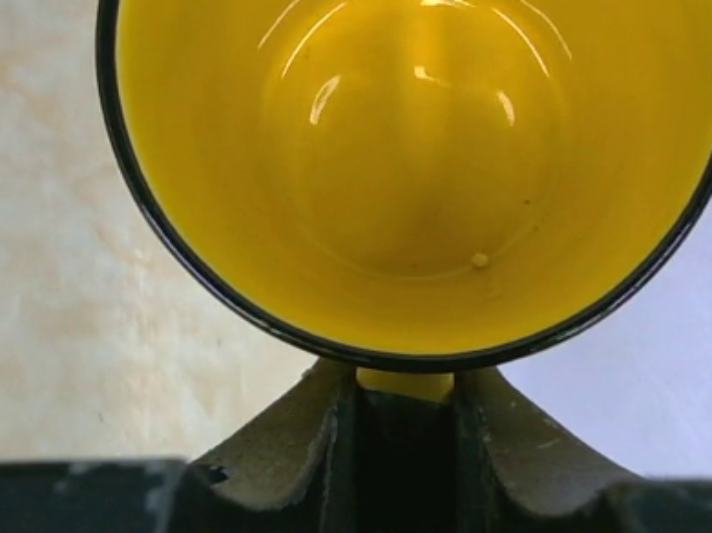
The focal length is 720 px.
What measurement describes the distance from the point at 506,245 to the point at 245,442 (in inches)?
2.99

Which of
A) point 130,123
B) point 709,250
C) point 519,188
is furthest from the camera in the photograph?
point 709,250

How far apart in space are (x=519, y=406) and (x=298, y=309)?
0.113ft

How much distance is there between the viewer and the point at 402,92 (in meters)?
0.15

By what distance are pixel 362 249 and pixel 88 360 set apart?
16.3 centimetres

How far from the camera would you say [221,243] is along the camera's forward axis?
0.353 ft

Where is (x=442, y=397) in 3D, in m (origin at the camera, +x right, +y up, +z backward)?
(0.014, -0.020, -0.112)

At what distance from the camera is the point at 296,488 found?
0.227 feet

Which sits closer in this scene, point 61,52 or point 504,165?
point 504,165

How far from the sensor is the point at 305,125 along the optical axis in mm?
146

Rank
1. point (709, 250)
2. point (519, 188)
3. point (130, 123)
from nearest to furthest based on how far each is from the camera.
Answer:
point (130, 123), point (519, 188), point (709, 250)

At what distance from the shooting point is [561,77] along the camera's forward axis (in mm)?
136

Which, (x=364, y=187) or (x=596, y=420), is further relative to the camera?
(x=596, y=420)

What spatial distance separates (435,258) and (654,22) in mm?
62

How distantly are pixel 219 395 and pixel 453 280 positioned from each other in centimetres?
15.0

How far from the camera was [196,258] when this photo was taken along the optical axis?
0.311 feet

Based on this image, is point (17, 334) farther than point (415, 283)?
Yes

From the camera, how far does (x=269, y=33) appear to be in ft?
0.44

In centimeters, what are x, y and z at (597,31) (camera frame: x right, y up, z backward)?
(4.3, 4.1, -12.2)

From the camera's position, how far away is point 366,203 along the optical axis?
5.85 inches

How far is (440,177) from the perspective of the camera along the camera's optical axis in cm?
14.7

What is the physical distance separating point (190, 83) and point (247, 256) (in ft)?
0.10

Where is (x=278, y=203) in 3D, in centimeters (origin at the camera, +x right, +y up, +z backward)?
(-1.5, 1.3, -14.3)
